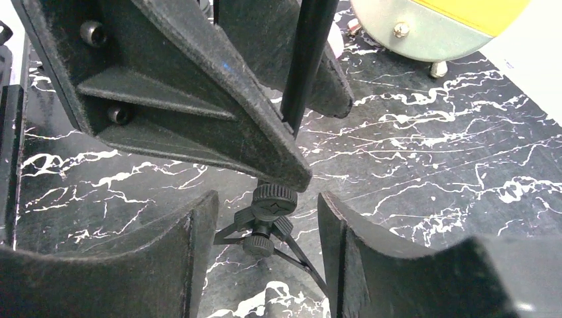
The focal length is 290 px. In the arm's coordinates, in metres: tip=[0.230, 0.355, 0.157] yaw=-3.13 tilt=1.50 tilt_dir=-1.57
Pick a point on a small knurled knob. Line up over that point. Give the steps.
Small knurled knob: pixel (258, 246)
Where the gripper would land: (258, 237)
Offset right in the picture ≈ 0.000 m
Offset up in the picture ≈ -0.006 m
Picture right, in the arm's axes = (cos(yaw), sin(yaw)) = (cos(-3.13), sin(-3.13)) = (-1.000, -0.012)
Picture up, in the arm's axes = (-sin(yaw), cos(yaw)) = (0.012, -1.000)
Move = offset right × picture right + offset up × picture up = 0.000 × (-1.000, -0.012) + (-0.006) × (0.012, -1.000) = (0.000, 0.006) m
Target = tip + move = (0.230, 0.355) + (0.000, 0.006) = (0.230, 0.361) m
Length of the move = √(0.000² + 0.006²) = 0.006 m
Lined up to begin with (within 0.02 m)? 0.006 < 0.02, so yes
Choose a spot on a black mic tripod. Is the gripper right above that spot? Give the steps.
Black mic tripod: pixel (262, 218)
Where the gripper would land: (258, 237)
Offset right in the picture ≈ 0.002 m
Offset up in the picture ≈ 0.008 m
Picture right, in the arm's axes = (cos(yaw), sin(yaw)) = (cos(-3.13), sin(-3.13)) = (-1.000, -0.012)
Picture up, in the arm's axes = (-sin(yaw), cos(yaw)) = (0.012, -1.000)
Move = offset right × picture right + offset up × picture up = 0.002 × (-1.000, -0.012) + 0.008 × (0.012, -1.000) = (-0.002, -0.008) m
Target = tip + move = (0.230, 0.355) + (-0.002, -0.008) = (0.228, 0.347) m
Length of the move = √((-0.002)² + (-0.008)²) = 0.008 m
Lined up (within 0.02 m)? 0.008 < 0.02, so yes
